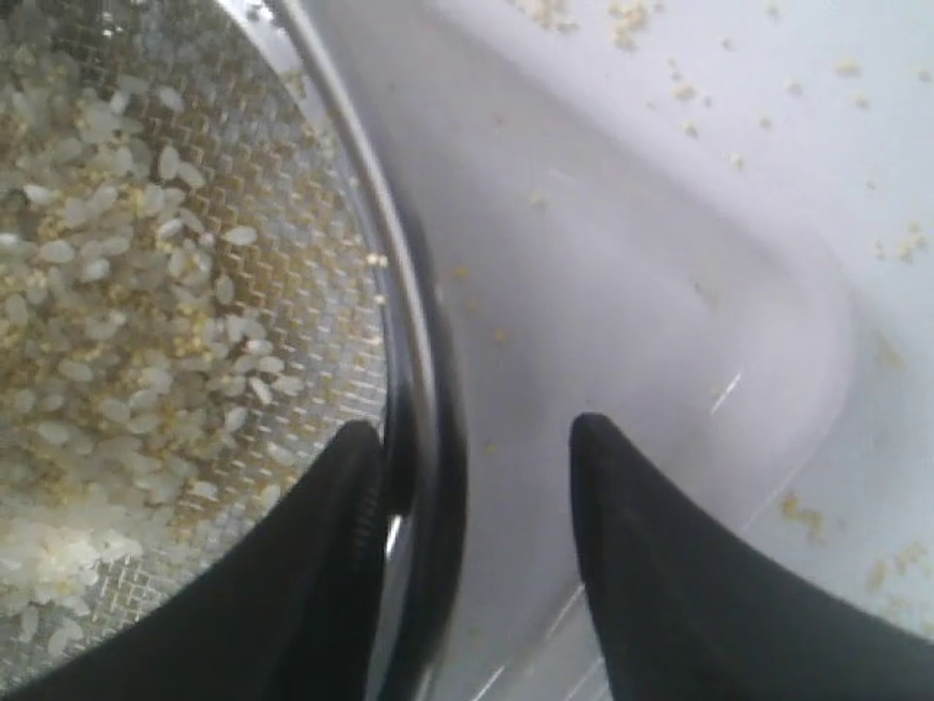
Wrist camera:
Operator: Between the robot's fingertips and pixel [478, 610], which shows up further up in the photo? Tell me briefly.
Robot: In the photo, the robot's fingertips appear further up.
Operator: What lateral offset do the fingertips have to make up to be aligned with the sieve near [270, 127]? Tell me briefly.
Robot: Approximately 3.2 centimetres to the left.
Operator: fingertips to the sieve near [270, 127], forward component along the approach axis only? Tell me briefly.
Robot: 2.5 centimetres more.
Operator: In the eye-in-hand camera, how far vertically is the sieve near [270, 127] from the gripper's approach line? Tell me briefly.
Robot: Roughly 5.9 centimetres up.
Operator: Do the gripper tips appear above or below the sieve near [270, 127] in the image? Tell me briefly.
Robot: The gripper tips appear below the sieve near [270, 127] in the image.
